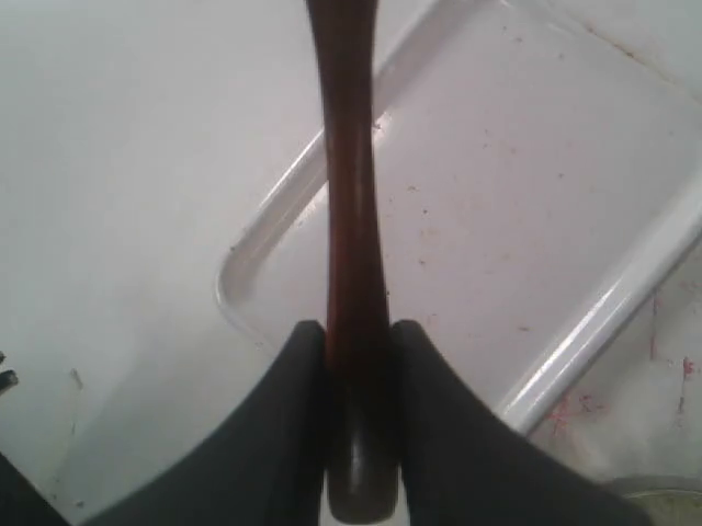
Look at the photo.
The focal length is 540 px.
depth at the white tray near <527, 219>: 0.308 m
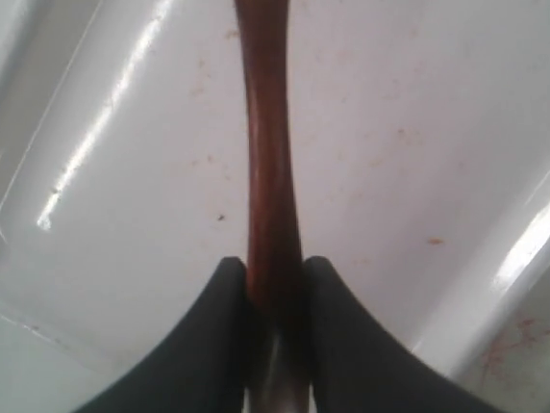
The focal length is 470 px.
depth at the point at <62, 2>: 0.167 m
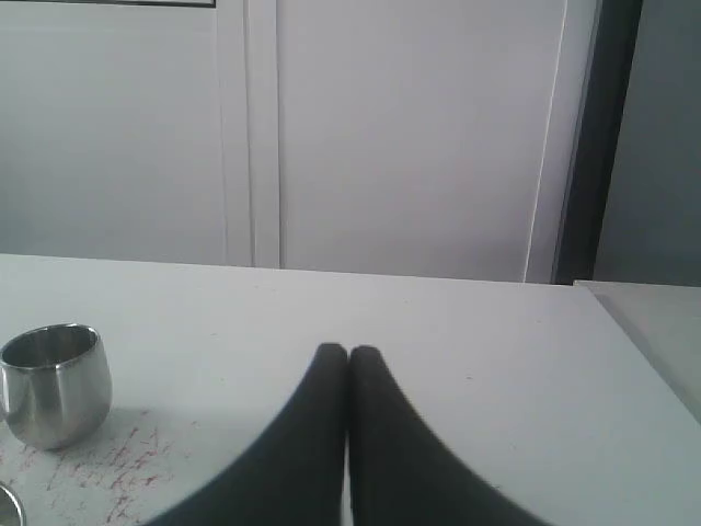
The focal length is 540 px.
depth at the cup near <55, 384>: 0.390 m
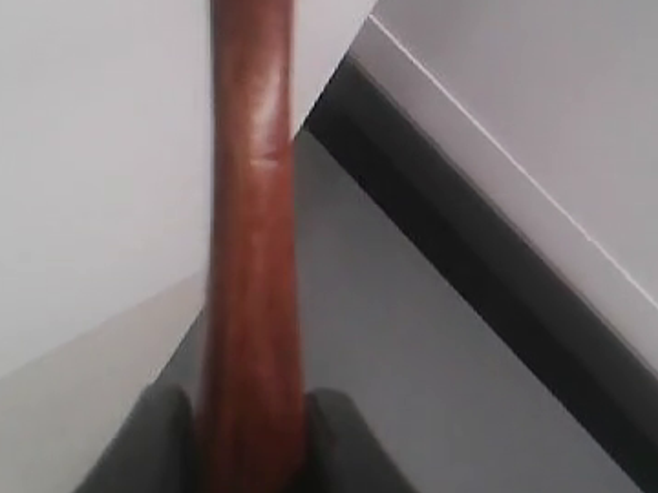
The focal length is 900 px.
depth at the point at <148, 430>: 0.102 m
